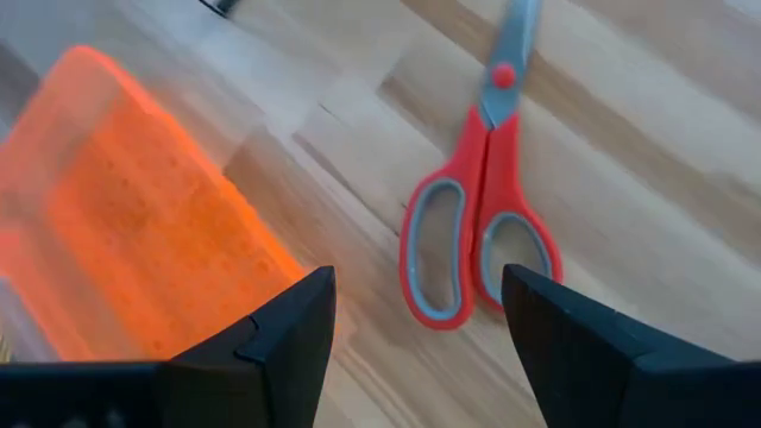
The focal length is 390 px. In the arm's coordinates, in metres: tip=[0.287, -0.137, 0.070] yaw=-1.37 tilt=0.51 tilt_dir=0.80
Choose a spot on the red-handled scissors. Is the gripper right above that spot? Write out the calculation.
Red-handled scissors: pixel (482, 226)
Where the gripper would land: (458, 264)
Error right in the image ≈ 0.011 m
Error up in the image ≈ 0.017 m
Image right, in the arm's axes = (cos(yaw), sin(yaw)) = (cos(-1.37), sin(-1.37)) = (0.199, -0.980)
Image up, in the arm's axes = (-sin(yaw), cos(yaw)) = (0.980, 0.199)
Move = error right · image right + error up · image up = 0.011 · (0.199, -0.980) + 0.017 · (0.980, 0.199) = (0.019, -0.007) m
Goal = tip + move = (0.287, -0.137) + (0.019, -0.007) = (0.306, -0.144) m
Distance to move = √(0.019² + (-0.007)²) = 0.02025 m
Lined up (within 0.02 m)? 0.02025 ≥ 0.02, so no
